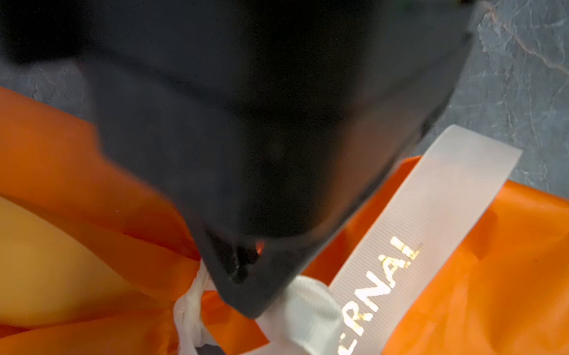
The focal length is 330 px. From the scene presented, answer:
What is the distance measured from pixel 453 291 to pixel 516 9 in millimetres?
195

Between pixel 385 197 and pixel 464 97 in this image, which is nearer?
pixel 385 197

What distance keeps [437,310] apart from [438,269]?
14mm

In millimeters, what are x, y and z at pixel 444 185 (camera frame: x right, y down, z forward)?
(58, 3, 119)

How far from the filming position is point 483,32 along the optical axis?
0.720 feet

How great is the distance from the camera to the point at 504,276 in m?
0.115

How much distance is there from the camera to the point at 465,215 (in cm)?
11.5

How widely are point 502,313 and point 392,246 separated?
43mm

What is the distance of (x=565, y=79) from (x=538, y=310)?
159 millimetres

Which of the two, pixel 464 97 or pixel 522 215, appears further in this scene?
pixel 464 97

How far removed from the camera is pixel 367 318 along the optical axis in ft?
0.357

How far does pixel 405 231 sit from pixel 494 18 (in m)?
0.179

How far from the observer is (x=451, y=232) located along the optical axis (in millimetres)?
114

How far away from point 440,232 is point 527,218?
0.105 feet

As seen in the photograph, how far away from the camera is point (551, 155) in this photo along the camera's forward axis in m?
0.193

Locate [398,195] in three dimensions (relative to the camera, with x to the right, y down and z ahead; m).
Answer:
(0.041, 0.007, 0.120)

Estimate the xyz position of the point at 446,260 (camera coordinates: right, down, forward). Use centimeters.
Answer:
(5.6, 2.7, 11.2)

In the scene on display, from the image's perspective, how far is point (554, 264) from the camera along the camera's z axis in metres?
0.112

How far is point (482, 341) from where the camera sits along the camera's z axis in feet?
0.354

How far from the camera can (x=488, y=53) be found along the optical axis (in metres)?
0.215
